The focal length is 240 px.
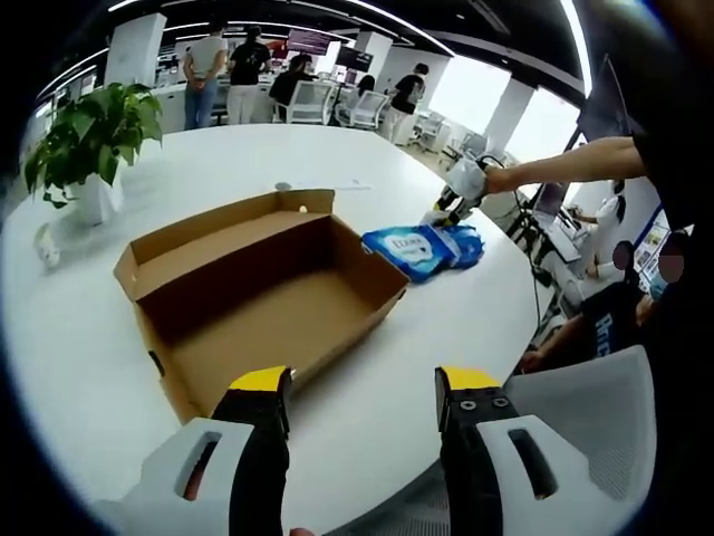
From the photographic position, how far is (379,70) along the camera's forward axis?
4705mm

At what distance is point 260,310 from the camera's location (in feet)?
0.958

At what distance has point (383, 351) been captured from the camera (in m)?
0.314

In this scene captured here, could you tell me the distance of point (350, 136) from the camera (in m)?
0.970

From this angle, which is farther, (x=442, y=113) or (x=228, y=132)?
(x=442, y=113)

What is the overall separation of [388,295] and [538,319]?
453mm

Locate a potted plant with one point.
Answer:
(89, 140)

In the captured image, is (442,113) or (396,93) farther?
(442,113)

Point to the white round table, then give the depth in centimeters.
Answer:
(446,335), 36.5 centimeters

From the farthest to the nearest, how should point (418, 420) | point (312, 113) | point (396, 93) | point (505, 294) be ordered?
point (396, 93) > point (312, 113) > point (505, 294) > point (418, 420)

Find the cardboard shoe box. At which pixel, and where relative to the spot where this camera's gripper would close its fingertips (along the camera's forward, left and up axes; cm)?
(268, 296), offset (18.6, 13.4, 0.8)

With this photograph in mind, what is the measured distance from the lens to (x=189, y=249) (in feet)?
0.883

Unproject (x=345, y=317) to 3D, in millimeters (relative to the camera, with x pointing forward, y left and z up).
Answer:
(330, 29, -73)

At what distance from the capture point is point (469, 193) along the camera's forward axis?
418mm

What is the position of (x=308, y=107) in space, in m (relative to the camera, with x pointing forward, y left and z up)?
(2.173, 0.645, 1.787)

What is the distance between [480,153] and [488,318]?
4166 mm

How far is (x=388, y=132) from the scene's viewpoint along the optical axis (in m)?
3.211

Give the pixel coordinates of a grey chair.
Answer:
(590, 412)

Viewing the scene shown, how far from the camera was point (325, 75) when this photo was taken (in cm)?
311.0

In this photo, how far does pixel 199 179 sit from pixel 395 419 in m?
0.633

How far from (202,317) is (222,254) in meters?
0.095
